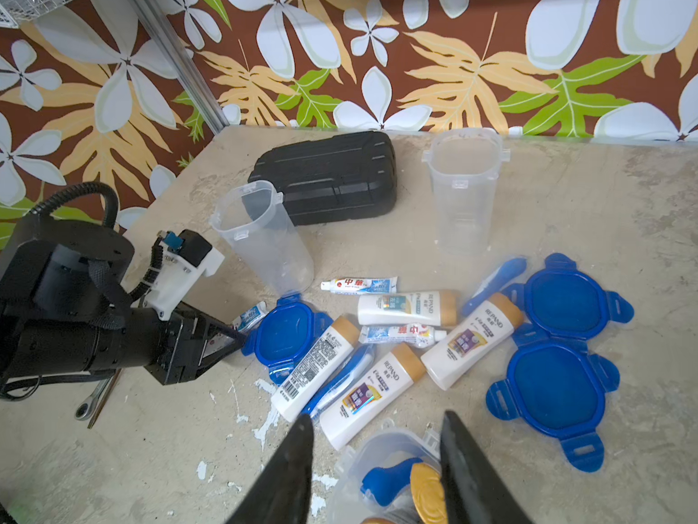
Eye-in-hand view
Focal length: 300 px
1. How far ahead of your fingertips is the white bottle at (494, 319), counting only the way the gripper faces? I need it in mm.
208
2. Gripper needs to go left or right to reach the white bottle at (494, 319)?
right
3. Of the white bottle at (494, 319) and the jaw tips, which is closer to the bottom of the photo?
the jaw tips
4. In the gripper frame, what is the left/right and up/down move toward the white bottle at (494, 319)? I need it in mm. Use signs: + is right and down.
[130, 119]
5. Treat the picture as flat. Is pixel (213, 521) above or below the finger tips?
below
